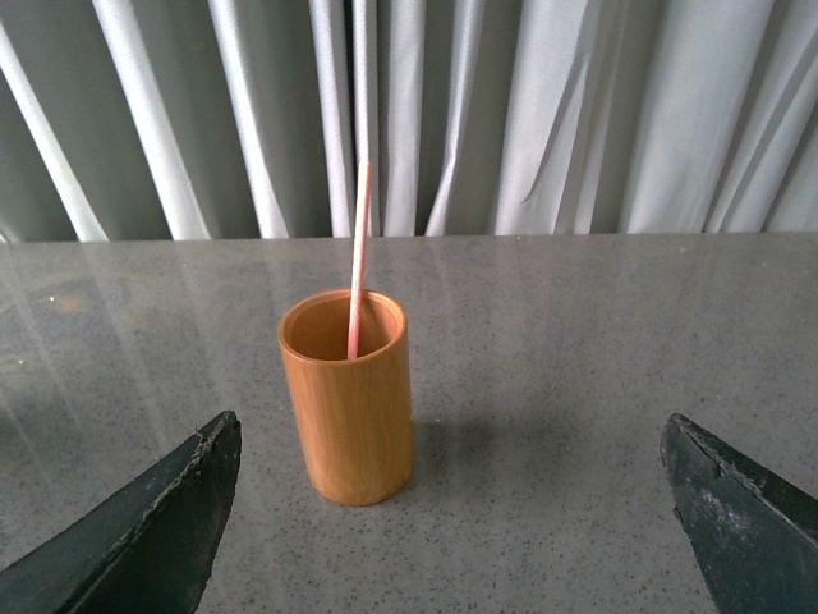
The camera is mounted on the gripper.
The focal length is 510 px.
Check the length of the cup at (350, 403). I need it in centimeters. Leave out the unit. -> 15.0
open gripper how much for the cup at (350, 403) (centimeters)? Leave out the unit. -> 7.6
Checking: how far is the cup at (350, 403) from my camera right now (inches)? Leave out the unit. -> 11.9
